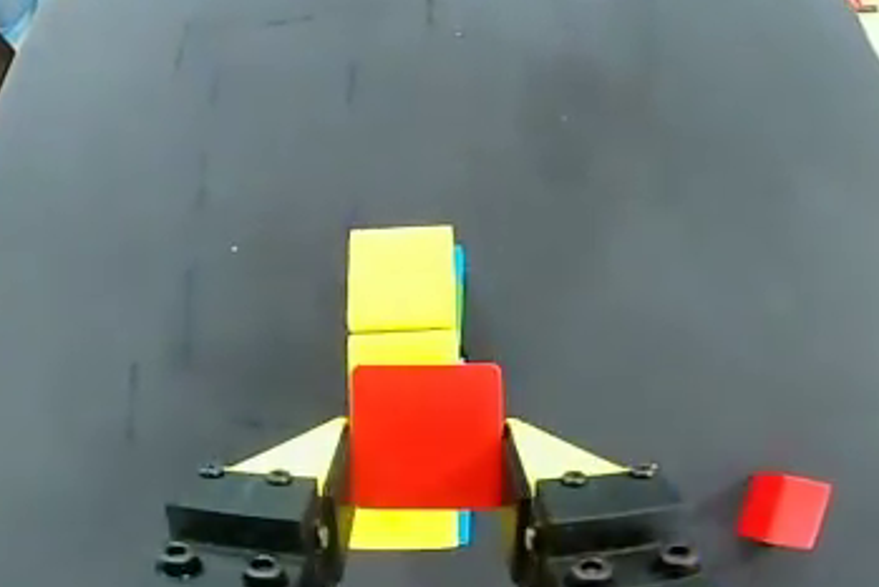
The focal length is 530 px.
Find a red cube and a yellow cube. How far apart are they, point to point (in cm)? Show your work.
Red cube: pixel (784, 510), depth ≈ 16.1 cm
Yellow cube: pixel (404, 265), depth ≈ 15.1 cm
Difference in the image plane ≈ 19.1 cm
Depth difference = 16.1 − 15.1 = 1.0 cm
Total distance = √(difference in the image plane² + depth difference²) = √(19.1² + 1.0²) = 19.1 cm
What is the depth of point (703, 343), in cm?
22.0
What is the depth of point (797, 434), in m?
0.198
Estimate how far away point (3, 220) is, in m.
0.272
